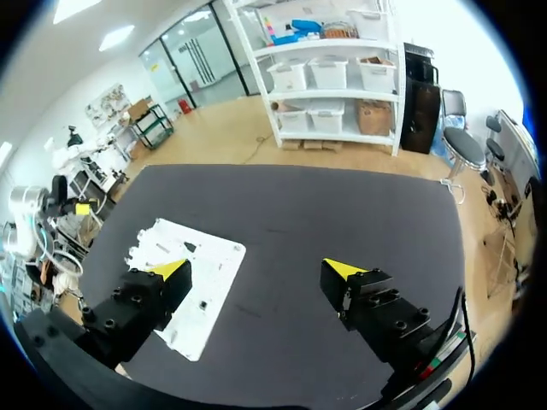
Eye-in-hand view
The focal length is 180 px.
closer to viewer the board at (214,256) vs the spot at pixel (261,61) = board at (214,256)
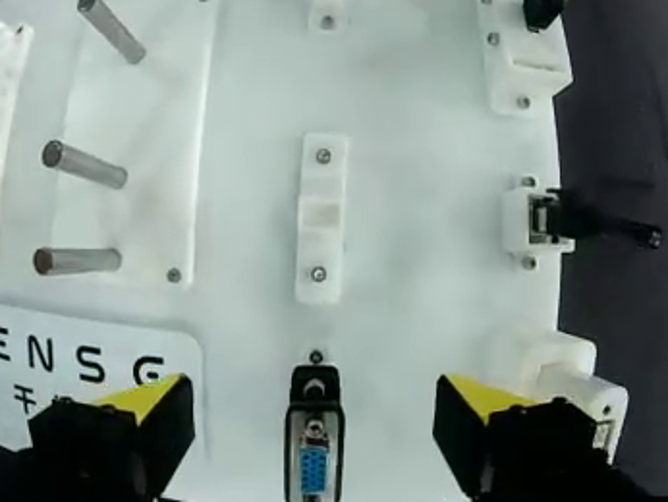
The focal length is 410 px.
closer to viewer the black-and-blue multi-pin plug at (311,462) vs the spot at pixel (122,356) = black-and-blue multi-pin plug at (311,462)
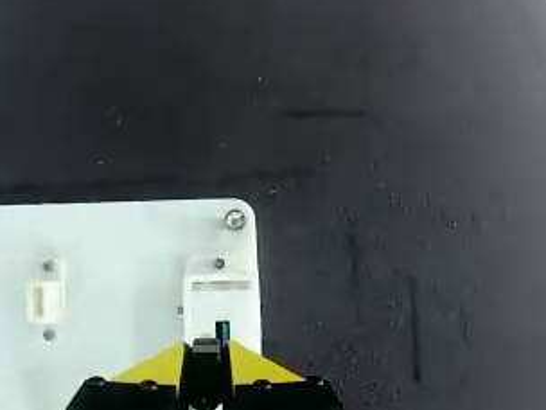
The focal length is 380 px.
closer to viewer the USB connector at (203,380) vs the spot at pixel (397,42) = USB connector at (203,380)
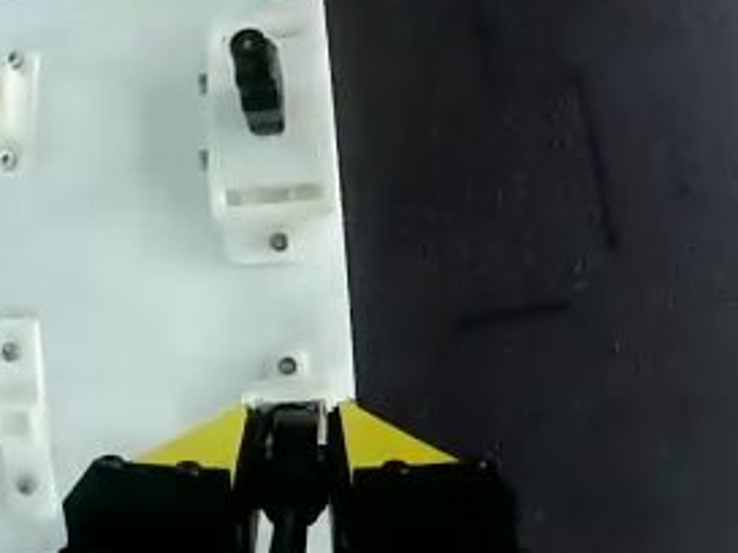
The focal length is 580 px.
closer to viewer the small dark plug at (288,508) vs the spot at pixel (478,242) = small dark plug at (288,508)
